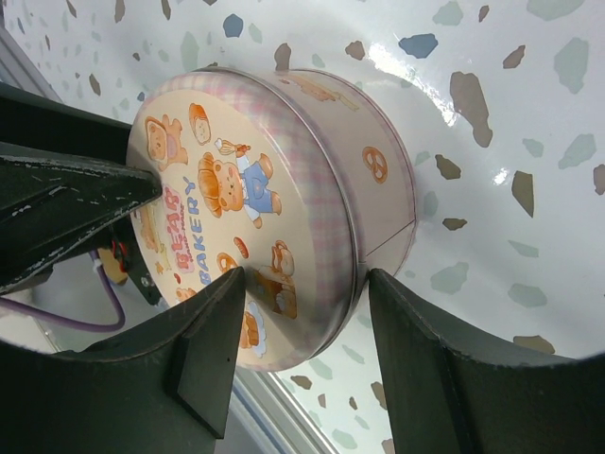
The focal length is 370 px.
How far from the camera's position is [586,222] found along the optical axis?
13.5cm

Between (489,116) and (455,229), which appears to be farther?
(455,229)

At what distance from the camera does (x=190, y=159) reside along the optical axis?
14.8 cm

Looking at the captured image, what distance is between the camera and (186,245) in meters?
0.169

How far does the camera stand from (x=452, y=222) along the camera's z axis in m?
0.166

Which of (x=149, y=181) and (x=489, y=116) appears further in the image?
(x=149, y=181)

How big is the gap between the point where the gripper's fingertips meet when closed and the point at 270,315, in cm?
2.1

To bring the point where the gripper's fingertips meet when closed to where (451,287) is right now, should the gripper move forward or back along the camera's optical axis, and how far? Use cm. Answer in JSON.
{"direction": "forward", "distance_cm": 2.7}

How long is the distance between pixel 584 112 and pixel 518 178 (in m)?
0.030

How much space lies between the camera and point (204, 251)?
0.530ft

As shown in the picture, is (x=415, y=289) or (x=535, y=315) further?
(x=415, y=289)

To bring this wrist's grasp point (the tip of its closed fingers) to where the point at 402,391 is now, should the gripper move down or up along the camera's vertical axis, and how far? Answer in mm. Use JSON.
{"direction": "down", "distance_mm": 24}

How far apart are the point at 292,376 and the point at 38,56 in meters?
0.389

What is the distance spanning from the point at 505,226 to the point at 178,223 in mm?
141

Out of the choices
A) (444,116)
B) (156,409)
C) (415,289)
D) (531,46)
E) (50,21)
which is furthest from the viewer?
(50,21)

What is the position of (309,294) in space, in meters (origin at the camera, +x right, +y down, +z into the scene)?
(0.000, 0.022, 0.132)

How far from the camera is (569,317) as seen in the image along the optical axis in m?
0.149

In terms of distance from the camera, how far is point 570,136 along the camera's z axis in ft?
0.425

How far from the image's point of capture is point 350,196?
0.128 metres

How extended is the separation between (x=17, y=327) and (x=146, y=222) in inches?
26.68

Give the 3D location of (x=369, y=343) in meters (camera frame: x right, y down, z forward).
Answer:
(0.035, 0.066, 0.220)

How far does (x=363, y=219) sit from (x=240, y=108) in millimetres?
57

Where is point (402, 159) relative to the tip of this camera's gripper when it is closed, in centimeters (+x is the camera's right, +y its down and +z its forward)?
(4.1, -5.0, 1.2)

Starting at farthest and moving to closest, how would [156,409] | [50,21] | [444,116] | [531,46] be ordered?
[50,21], [444,116], [531,46], [156,409]

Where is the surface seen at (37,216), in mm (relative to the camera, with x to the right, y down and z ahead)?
(-112, -7, 151)

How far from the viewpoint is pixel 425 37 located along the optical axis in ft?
0.484

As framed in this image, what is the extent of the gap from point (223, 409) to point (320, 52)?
0.517ft
